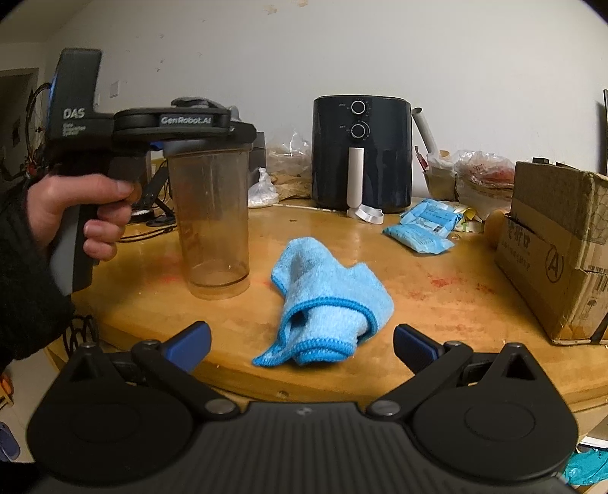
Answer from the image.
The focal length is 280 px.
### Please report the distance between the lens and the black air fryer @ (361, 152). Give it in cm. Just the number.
57.7

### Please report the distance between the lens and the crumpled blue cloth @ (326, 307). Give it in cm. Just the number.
19.0

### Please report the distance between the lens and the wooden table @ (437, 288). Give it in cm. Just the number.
31.9

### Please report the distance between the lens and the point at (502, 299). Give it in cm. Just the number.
28.5

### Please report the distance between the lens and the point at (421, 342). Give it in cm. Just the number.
10.8

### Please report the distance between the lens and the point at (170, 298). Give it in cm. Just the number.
29.9

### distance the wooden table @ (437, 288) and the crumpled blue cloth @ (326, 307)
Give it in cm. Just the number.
19.6

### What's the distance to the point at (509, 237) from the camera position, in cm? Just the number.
34.2

